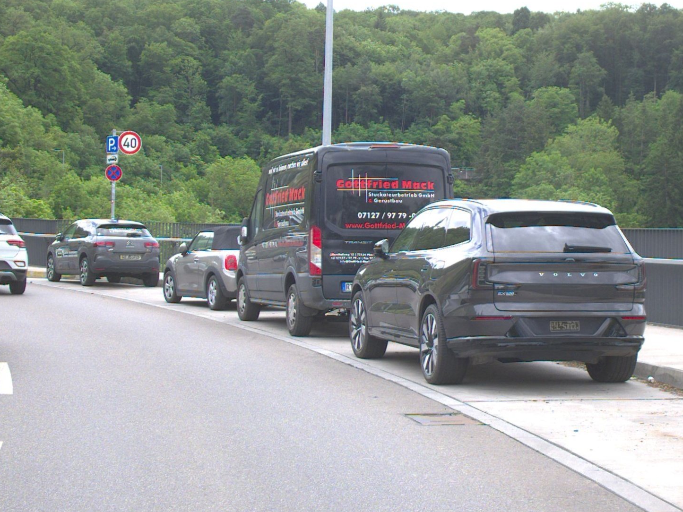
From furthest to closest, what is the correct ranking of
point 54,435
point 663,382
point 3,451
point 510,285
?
point 663,382
point 510,285
point 54,435
point 3,451

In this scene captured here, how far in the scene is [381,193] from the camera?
20.6m

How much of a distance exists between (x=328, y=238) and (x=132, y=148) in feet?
68.5

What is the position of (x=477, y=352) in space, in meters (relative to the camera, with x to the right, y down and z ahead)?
(1.24, 0.87, 14.70)

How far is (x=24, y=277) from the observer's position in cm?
3031

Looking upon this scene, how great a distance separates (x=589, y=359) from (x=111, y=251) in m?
22.3

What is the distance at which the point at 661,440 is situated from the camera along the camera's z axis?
37.9 feet

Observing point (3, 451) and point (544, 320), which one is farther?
point (544, 320)

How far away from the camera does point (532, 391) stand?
48.7ft

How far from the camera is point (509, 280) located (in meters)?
14.3

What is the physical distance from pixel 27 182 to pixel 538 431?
51.1 meters

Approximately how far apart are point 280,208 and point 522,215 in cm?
842

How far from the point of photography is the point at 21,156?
69.1m

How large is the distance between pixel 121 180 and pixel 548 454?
30.3 metres

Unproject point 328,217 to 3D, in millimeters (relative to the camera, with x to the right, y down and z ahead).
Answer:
(-162, -481, 20528)

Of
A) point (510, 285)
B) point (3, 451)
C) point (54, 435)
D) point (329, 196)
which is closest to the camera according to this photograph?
point (3, 451)

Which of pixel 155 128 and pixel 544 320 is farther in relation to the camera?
pixel 155 128

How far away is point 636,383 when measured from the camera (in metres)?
15.3

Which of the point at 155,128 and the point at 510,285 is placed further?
the point at 155,128

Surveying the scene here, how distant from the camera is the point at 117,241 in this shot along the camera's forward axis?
35.6 meters

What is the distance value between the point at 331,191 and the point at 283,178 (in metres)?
2.38

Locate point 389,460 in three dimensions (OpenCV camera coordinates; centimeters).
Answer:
(31, 133, 1060)

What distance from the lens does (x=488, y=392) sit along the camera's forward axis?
48.3ft
